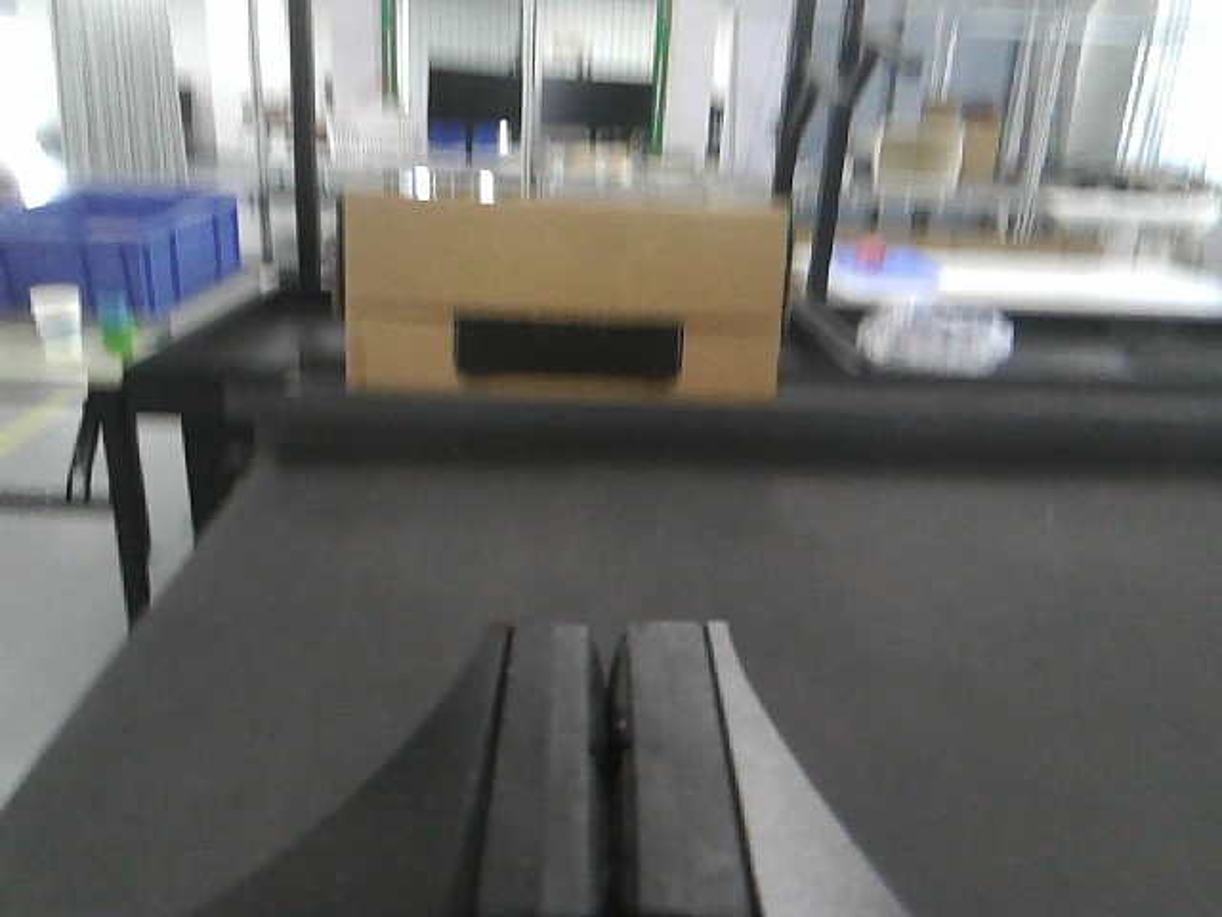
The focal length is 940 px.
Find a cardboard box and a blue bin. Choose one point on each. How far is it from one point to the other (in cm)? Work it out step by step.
Cardboard box: pixel (443, 268), depth ≈ 94.5 cm
Blue bin: pixel (159, 247), depth ≈ 147.2 cm
Difference in the image plane ≈ 53.2 cm
Depth difference = 147.2 − 94.5 = 52.7 cm
Total distance = √(difference in the image plane² + depth difference²) = √(53.2² + 52.7²) = 74.9 cm
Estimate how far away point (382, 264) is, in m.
0.940
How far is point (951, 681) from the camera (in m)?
0.674
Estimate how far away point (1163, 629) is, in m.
0.755
